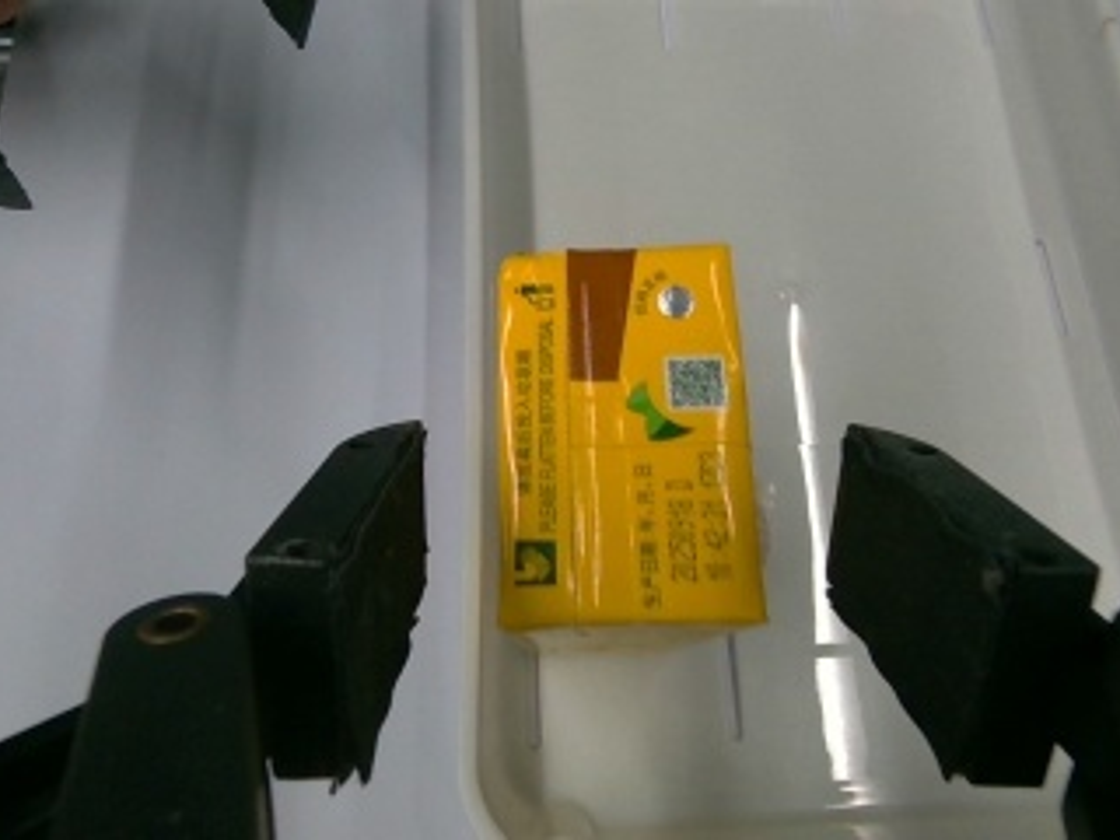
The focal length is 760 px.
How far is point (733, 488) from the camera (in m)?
0.12
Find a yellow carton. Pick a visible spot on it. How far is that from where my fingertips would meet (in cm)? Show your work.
Where the fingertips would meet: pixel (615, 464), depth ~ 11.2 cm
Yellow carton: pixel (624, 446), depth ~ 12.1 cm
Forward = object depth - fingertip depth = 12.1 - 11.2 = 0.9 cm
Right of the fingertips ~ 0.2 cm
Down from the fingertips ~ -0.2 cm
Straight-line distance = sqrt(forward**2 + right**2 + down**2) = sqrt(0.9**2 + 0.2**2 + (-0.2)**2) = 0.9 cm
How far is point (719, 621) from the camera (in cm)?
11.2
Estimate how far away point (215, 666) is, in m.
0.06
